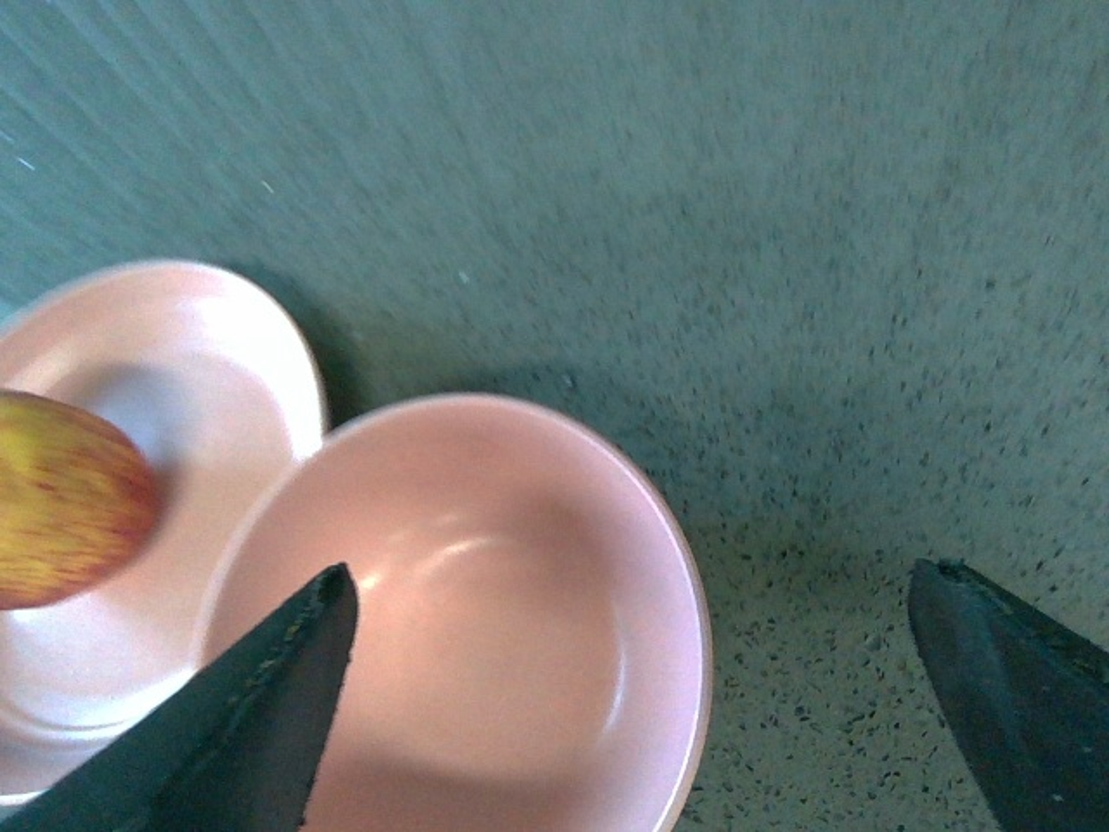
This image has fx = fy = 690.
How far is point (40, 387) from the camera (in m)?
0.303
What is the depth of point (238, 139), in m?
0.359
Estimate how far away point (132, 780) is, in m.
0.061
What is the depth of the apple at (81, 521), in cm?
24.1
